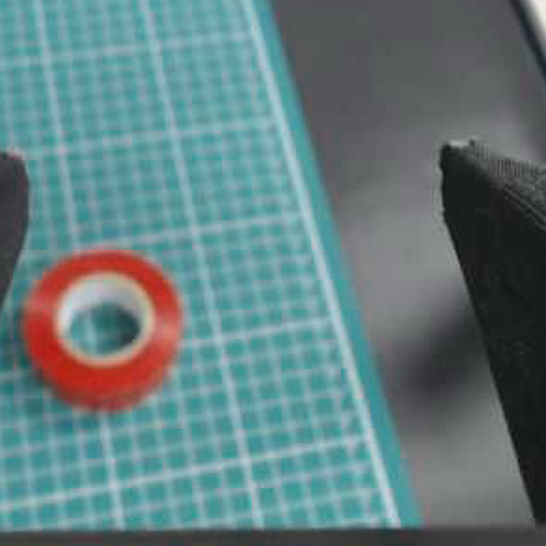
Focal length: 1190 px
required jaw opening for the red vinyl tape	2.4 inches
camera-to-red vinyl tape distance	17.7 inches
